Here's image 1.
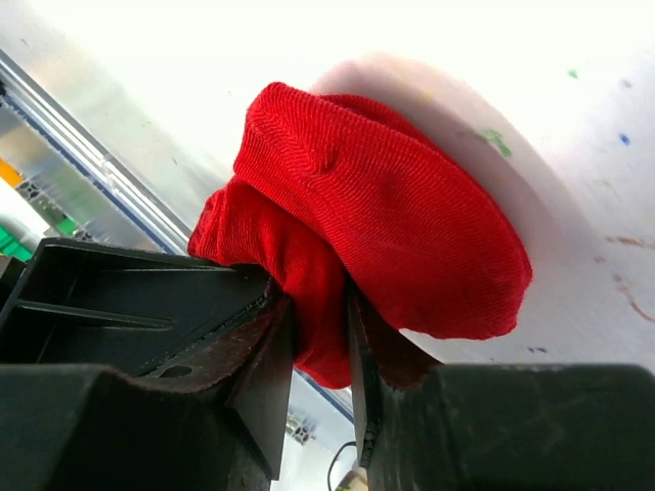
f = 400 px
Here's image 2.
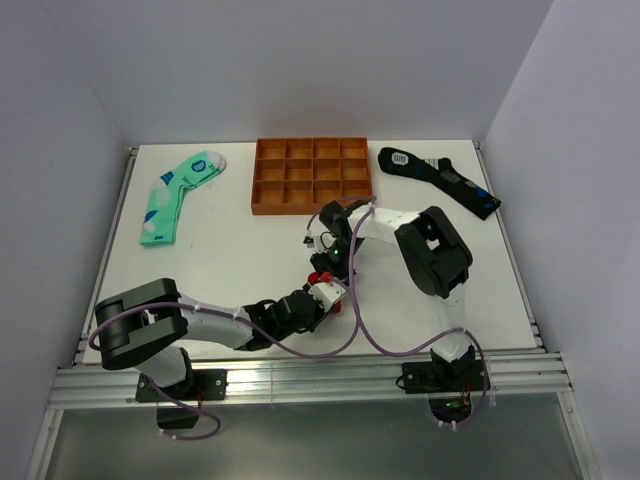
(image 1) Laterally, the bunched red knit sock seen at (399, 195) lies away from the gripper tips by 2.0 centimeters right.
